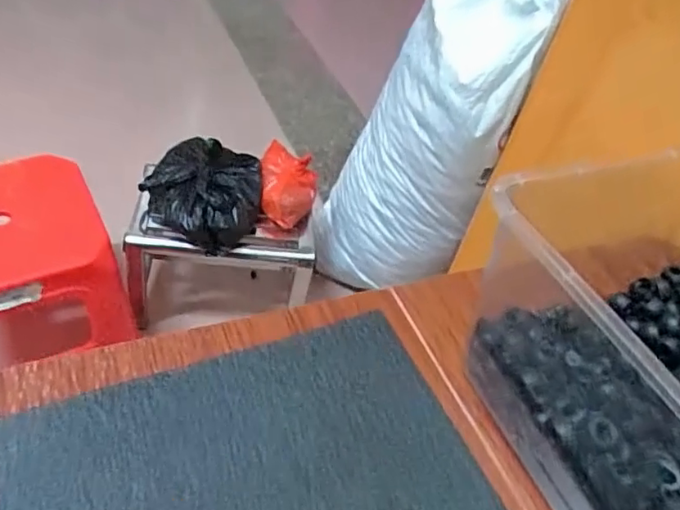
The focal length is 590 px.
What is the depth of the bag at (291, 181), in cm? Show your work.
Edges: (278, 140), (279, 233)
True span: about 15.5 cm
Apparent span = sqrt((279 - 278)^2 + (233 - 140)^2) = 93 px
Distance from the camera = focal length * true span / apparent span = 590 * 15.5 / 93 = 98.3 cm
